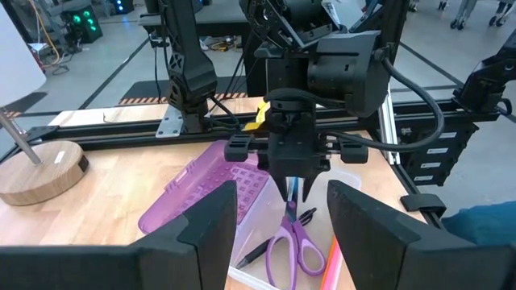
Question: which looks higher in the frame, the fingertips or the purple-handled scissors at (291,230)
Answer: In the frame, the fingertips appear higher than the purple-handled scissors at (291,230).

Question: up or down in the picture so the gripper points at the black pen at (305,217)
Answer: That's a move down.

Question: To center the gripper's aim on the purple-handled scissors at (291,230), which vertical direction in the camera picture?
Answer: Direction: down.

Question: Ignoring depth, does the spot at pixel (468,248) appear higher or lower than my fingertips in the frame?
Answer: In the frame, the spot at pixel (468,248) appears lower than the fingertips.

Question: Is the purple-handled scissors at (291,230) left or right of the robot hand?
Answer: I'd say right.

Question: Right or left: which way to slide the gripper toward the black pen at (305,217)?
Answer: Right, that's it.

